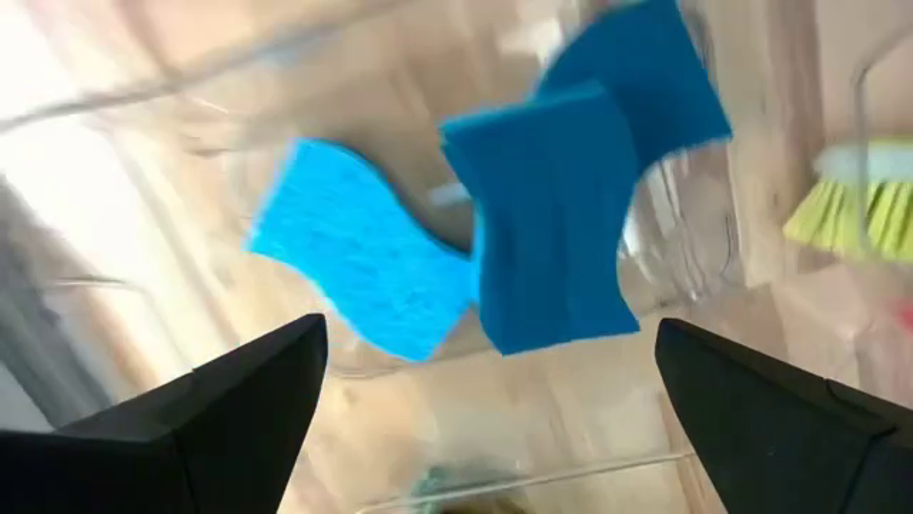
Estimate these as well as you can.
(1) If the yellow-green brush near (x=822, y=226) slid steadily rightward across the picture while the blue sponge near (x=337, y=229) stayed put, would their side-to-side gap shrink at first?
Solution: No
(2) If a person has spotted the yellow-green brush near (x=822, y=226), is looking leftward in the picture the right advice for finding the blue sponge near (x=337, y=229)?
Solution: Yes
